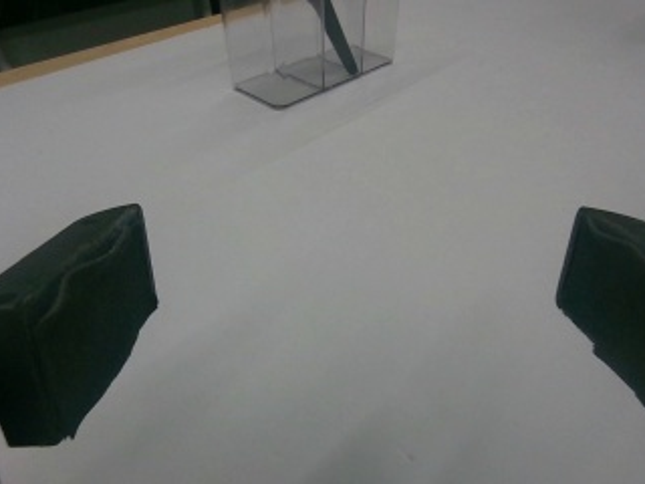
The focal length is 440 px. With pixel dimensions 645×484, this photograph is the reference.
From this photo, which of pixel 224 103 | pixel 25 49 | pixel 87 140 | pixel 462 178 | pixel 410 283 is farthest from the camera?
pixel 25 49

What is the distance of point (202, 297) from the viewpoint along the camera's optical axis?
0.602 feet

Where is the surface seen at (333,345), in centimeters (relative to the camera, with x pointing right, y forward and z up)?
(0.4, 16.4, -3.9)

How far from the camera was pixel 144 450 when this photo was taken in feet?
0.448

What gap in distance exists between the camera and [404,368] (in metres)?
0.156

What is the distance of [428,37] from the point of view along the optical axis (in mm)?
422

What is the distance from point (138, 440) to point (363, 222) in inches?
5.24

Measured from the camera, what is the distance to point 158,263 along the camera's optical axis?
199 mm

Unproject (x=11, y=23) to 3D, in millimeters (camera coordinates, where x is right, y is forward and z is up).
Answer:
(-983, 1376, 691)

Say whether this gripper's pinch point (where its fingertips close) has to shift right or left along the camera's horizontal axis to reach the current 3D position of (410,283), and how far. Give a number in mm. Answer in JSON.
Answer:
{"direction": "right", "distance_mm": 32}

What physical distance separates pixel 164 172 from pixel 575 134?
25.8cm

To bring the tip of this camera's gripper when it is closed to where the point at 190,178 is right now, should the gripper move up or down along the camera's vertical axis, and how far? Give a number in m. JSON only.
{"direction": "up", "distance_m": 0.032}

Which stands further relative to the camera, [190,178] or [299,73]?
[299,73]

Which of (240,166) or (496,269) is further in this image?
(240,166)

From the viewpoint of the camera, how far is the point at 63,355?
0.064 meters

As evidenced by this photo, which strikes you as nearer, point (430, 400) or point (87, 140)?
point (430, 400)

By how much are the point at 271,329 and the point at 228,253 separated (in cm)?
5.0

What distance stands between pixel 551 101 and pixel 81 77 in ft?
1.232

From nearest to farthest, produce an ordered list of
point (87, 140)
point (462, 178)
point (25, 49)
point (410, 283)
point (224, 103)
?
point (410, 283)
point (462, 178)
point (87, 140)
point (224, 103)
point (25, 49)

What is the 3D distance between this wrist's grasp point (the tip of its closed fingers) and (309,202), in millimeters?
124

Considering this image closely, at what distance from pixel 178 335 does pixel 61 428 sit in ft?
0.353

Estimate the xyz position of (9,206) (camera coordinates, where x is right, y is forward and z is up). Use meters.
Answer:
(-0.167, 0.233, 0.019)

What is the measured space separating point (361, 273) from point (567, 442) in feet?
0.313

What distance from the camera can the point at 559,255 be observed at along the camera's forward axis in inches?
7.77

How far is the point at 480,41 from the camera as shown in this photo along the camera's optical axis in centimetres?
41.0

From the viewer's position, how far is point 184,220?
0.222 metres

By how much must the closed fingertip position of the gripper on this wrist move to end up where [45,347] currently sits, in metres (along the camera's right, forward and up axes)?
(-0.044, -0.047, -0.019)
